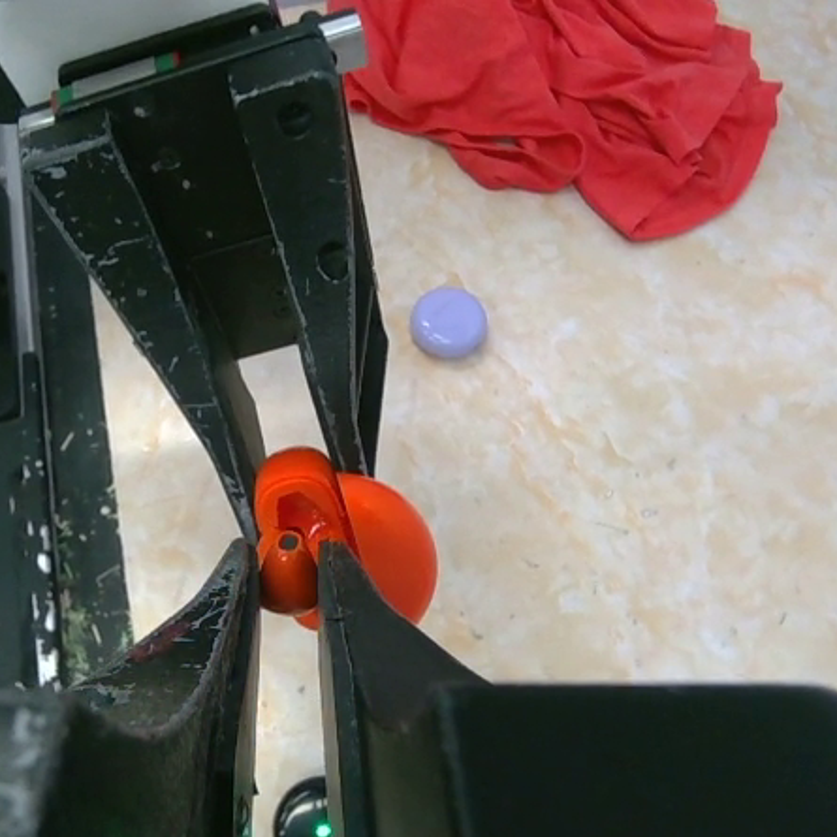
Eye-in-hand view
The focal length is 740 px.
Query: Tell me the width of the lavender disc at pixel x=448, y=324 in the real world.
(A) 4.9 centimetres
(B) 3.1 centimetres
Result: A
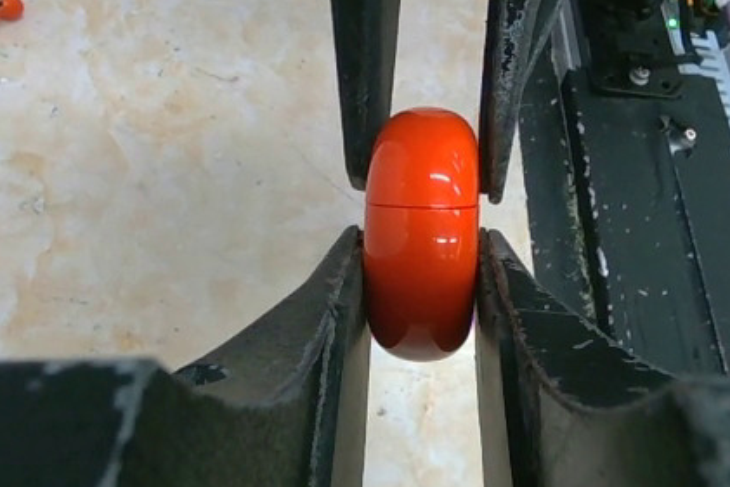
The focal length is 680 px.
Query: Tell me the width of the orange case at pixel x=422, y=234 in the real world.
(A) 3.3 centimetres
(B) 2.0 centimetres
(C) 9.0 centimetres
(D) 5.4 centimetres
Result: B
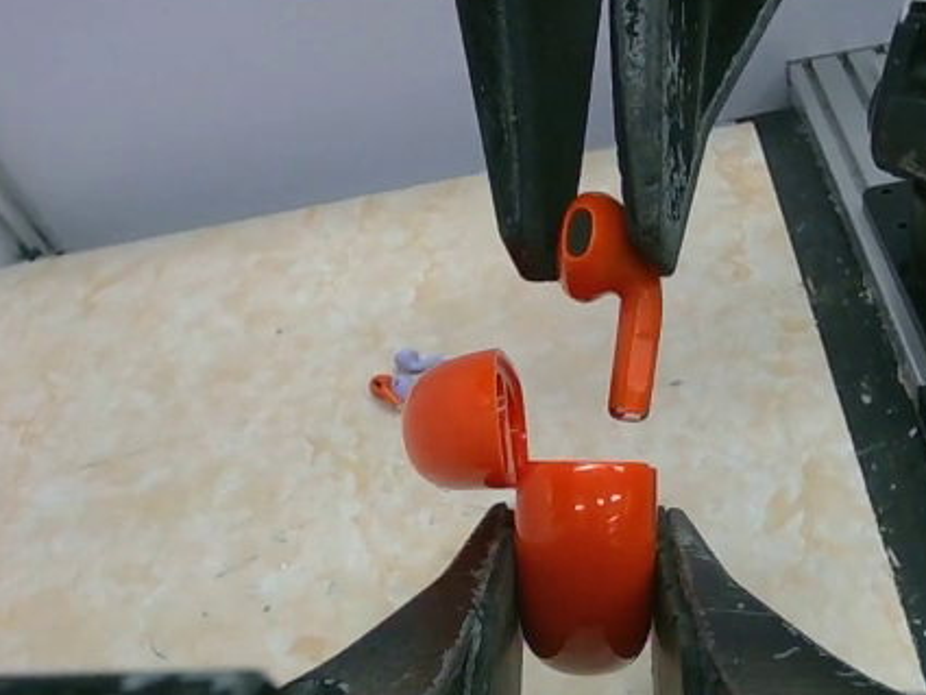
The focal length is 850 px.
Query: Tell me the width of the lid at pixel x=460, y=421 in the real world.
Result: 1.8 centimetres
